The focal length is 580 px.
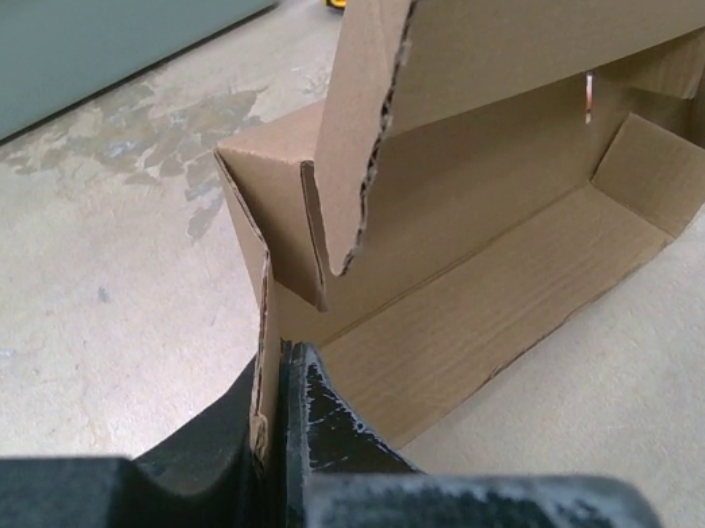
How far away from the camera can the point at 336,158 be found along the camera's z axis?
0.12 metres

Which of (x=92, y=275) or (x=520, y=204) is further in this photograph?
(x=92, y=275)

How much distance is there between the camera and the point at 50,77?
1.137 ft

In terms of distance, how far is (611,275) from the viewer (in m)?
0.25

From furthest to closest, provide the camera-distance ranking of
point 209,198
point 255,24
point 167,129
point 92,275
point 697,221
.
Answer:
point 255,24
point 167,129
point 209,198
point 92,275
point 697,221

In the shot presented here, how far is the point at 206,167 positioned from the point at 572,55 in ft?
0.74

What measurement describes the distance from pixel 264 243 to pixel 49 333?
18.9 cm

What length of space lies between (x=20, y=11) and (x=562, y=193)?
0.30 m

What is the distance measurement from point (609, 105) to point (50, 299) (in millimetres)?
275

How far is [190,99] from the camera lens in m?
0.36

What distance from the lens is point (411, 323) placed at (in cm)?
23.3

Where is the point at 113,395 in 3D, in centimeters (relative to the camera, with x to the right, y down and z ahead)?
(-10.6, 5.8, 25.1)

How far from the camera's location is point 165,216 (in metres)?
0.31

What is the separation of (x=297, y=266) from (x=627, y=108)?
0.17 meters

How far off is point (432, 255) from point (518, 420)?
7.1 cm

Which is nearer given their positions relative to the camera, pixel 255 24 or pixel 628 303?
pixel 628 303

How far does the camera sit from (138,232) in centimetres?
30.4

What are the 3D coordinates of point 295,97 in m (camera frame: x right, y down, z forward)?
(-0.035, -0.101, 0.350)

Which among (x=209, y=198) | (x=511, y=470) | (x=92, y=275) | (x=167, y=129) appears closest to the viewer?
(x=511, y=470)

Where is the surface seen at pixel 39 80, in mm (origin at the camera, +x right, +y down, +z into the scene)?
(-193, -113, 343)

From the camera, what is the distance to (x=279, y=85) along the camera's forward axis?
1.179ft

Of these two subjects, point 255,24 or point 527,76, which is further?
point 255,24

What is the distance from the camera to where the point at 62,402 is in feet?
0.82
